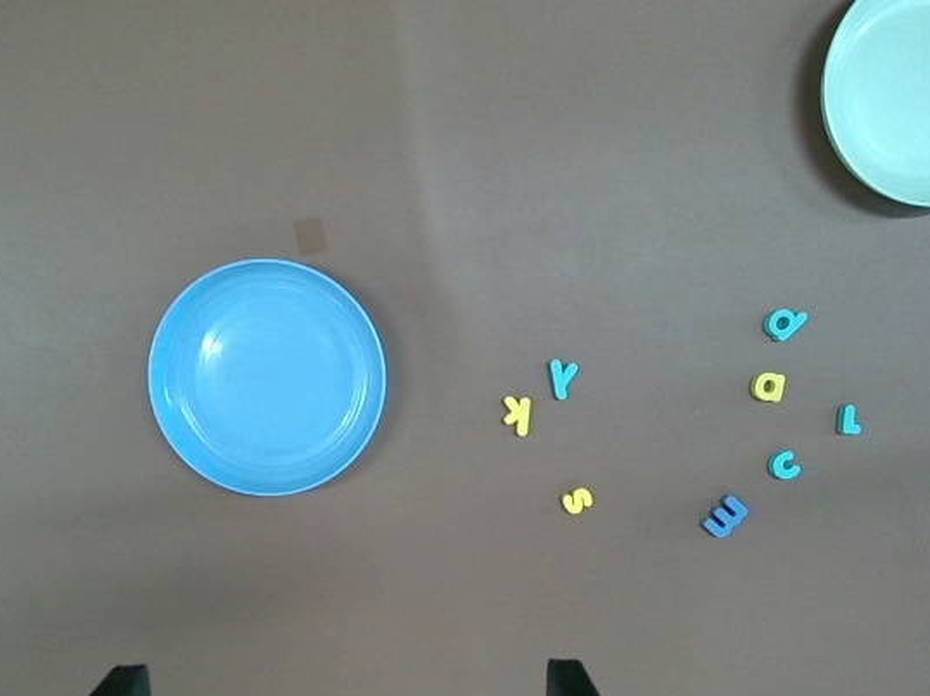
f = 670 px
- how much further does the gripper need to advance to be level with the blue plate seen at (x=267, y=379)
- Close to 41.9 centimetres.
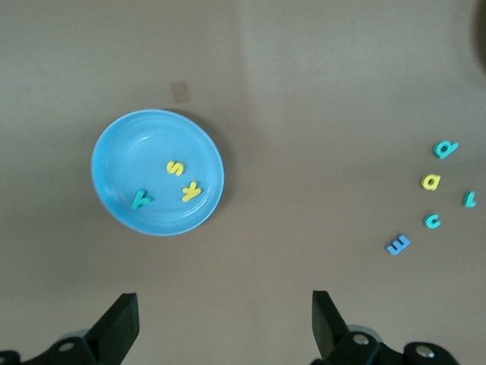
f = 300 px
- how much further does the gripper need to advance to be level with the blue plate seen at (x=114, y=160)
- Close to 29.0 centimetres.
